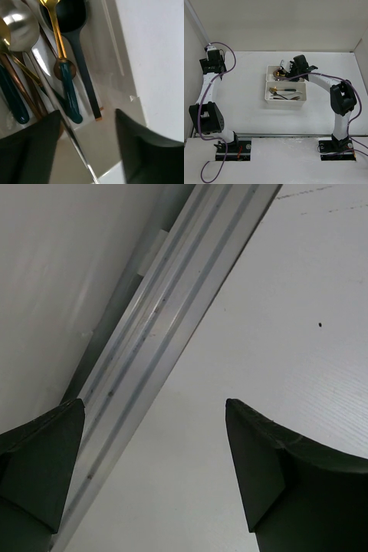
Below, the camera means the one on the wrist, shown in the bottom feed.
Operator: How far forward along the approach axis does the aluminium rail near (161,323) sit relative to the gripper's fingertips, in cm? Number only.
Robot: 20.6
